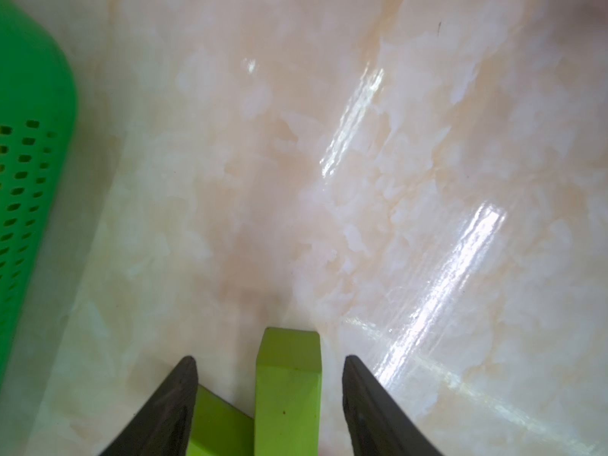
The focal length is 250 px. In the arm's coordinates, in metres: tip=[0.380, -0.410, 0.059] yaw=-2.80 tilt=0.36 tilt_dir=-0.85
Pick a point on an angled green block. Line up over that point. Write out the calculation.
Angled green block: at (287, 390)
Spot straight below the gripper: (282, 312)
Error right in the image: about 0.005 m
Error up in the image: about -0.021 m
Image right, in the arm's axes = (cos(yaw), sin(yaw)) = (cos(-2.80), sin(-2.80)) = (-0.942, -0.335)
Image up, in the arm's axes = (-sin(yaw), cos(yaw)) = (0.335, -0.942)
Move = error right * image right + error up * image up = 0.005 * (-0.942, -0.335) + (-0.021) * (0.335, -0.942) = (-0.012, 0.018) m
Goal = tip + move = (0.380, -0.410) + (-0.012, 0.018) = (0.368, -0.392) m
Length of the move = sqrt((-0.012)^2 + 0.018^2) = 0.022 m
Lined up already (within 0.02 m)? 0.022 >= 0.02, so no
